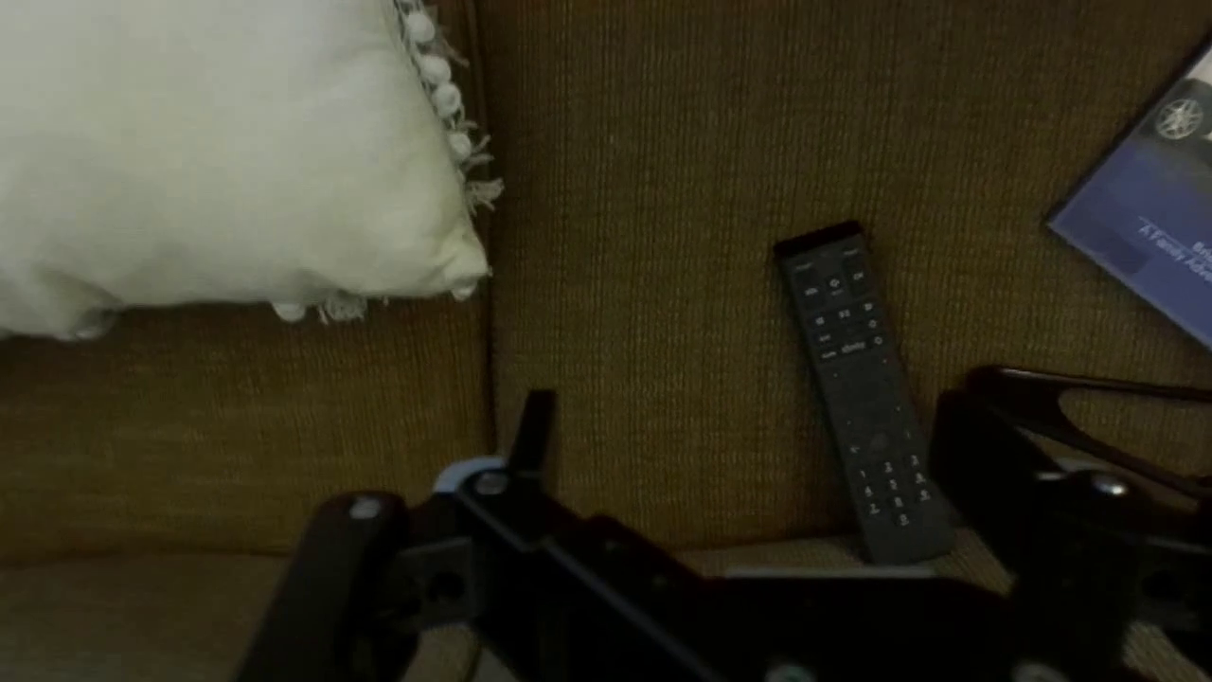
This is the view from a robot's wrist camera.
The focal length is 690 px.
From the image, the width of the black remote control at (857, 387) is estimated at 4.5 cm.
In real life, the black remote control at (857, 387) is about 17.9 cm long.
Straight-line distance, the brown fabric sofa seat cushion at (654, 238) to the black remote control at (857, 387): 13.3 cm.
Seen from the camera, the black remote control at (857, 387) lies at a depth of 35.9 cm.
